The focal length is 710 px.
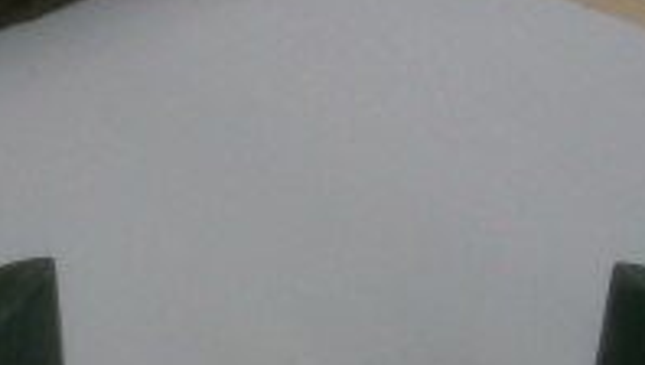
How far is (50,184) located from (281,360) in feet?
0.420

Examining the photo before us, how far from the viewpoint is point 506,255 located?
0.888ft

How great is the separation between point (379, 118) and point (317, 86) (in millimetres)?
38

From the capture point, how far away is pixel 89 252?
256 mm

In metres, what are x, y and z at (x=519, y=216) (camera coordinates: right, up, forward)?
(0.077, -0.014, 0.288)

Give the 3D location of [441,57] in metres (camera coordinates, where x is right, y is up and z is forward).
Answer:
(0.060, 0.064, 0.381)

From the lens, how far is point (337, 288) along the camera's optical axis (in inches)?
9.92

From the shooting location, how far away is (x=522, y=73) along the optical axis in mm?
373

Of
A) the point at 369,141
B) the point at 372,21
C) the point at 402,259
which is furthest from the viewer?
the point at 372,21

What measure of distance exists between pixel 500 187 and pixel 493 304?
6.6cm

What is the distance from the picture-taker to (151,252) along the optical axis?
0.849 ft

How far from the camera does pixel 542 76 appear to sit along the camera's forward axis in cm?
37.3

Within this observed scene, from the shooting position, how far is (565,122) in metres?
0.341

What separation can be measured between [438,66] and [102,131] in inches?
6.73

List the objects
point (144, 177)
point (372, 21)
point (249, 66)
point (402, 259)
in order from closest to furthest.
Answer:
point (402, 259)
point (144, 177)
point (249, 66)
point (372, 21)

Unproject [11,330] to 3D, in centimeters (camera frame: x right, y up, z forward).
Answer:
(-3.6, -1.7, 7.9)

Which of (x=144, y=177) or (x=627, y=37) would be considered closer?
(x=144, y=177)

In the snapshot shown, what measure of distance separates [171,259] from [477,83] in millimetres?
186

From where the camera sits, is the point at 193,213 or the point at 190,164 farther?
the point at 190,164

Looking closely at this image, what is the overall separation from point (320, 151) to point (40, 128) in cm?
12.6

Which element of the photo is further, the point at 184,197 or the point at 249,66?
the point at 249,66

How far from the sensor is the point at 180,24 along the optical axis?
392 mm

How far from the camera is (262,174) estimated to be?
0.298 meters
